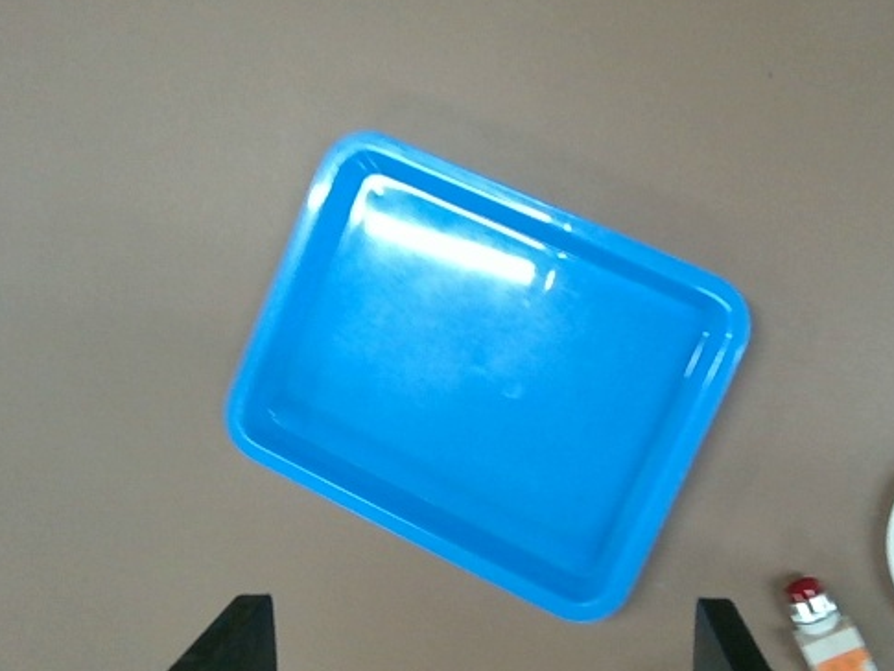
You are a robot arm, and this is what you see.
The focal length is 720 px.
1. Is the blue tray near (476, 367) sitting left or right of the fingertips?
left
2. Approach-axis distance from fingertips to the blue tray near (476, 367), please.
15 inches
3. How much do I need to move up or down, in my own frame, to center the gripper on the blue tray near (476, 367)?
up 1 inch
